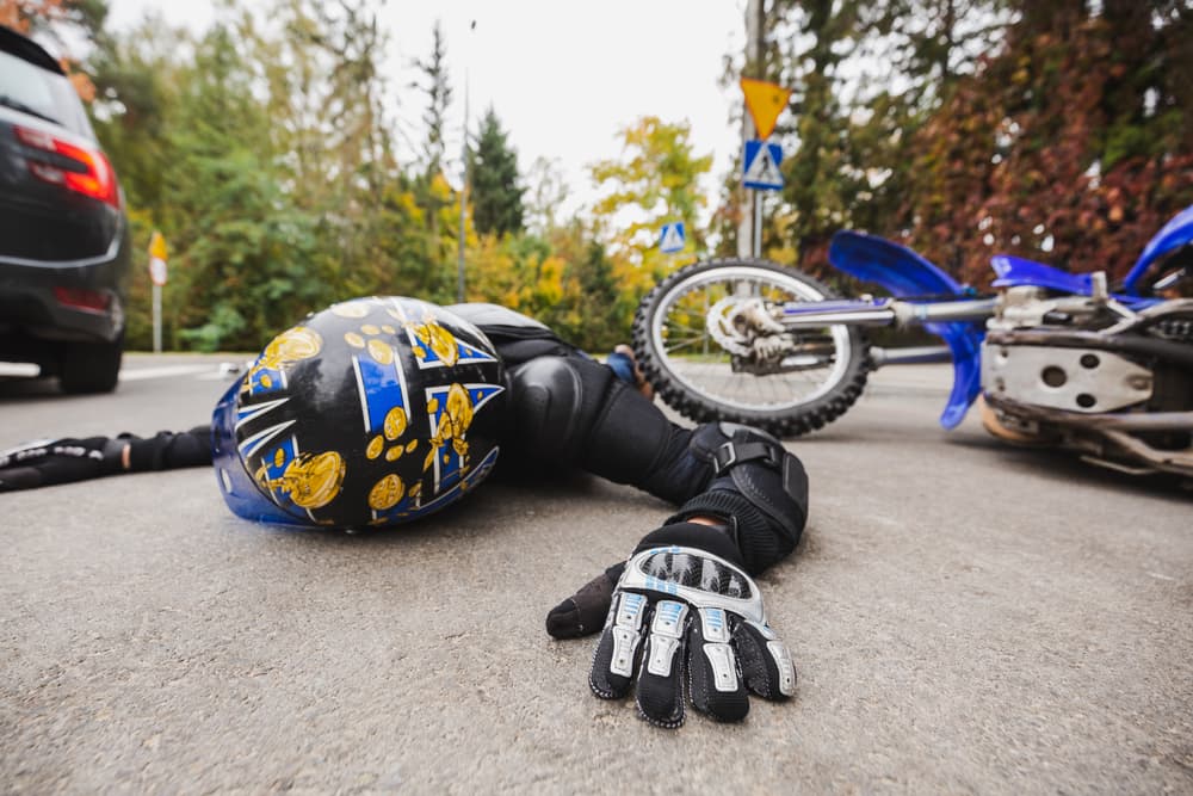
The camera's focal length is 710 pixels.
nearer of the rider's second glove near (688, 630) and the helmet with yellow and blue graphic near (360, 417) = rider's second glove
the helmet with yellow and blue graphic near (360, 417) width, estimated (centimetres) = 21.9
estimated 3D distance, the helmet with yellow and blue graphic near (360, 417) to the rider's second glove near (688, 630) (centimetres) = 35.8
